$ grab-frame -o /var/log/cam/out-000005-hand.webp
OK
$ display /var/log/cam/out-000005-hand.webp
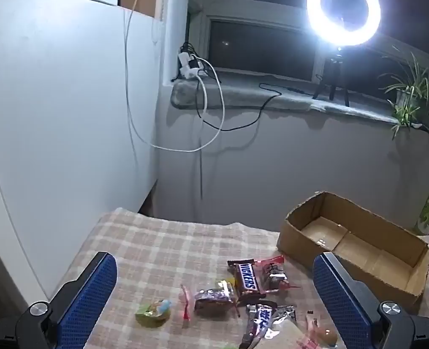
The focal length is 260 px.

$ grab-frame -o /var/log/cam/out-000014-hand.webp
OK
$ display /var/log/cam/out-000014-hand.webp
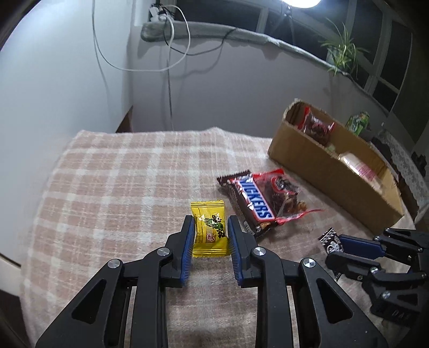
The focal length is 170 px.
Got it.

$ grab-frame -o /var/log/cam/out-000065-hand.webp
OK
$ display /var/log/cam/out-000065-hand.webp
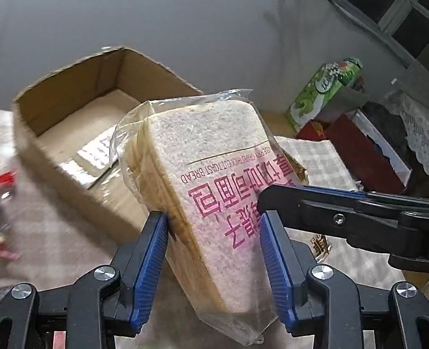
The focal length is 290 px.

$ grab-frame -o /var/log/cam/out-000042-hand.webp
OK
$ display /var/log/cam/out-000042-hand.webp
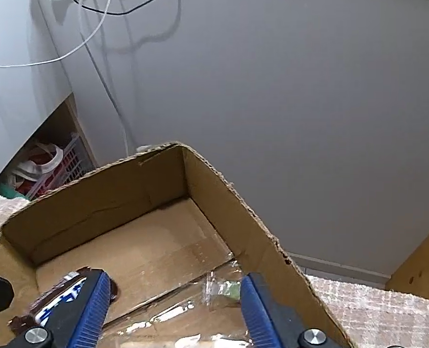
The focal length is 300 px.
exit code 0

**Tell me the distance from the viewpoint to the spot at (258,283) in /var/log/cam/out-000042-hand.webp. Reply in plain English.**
The depth is 10.5cm.

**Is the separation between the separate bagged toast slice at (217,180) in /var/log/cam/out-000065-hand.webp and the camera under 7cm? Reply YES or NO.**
NO

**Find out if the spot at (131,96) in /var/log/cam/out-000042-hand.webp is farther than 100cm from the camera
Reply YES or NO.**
NO

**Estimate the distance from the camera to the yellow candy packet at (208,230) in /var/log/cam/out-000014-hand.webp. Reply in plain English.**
The depth is 10.7cm.

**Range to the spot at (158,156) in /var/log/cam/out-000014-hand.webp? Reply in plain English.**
Somewhere near 19.7cm.

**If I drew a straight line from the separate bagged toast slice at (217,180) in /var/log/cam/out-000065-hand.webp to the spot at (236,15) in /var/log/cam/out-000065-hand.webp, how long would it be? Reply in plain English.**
That's roughly 63.8cm.

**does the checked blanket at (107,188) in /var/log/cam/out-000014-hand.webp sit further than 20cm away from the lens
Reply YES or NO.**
NO

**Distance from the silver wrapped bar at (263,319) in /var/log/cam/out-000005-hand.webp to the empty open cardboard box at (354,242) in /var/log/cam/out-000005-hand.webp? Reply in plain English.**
Just about 27.5cm.

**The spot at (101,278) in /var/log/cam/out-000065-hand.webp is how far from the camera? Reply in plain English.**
7.7cm.

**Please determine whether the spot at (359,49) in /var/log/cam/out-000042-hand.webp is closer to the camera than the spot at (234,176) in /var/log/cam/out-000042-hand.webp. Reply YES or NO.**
YES

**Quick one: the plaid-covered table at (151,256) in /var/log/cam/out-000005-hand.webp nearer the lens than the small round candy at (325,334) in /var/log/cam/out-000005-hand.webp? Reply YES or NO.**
NO

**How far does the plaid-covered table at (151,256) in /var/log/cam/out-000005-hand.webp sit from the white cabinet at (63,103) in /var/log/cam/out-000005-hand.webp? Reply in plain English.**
Close to 26.5cm.

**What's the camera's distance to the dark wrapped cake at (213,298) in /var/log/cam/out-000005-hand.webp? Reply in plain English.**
Maybe 29.7cm.

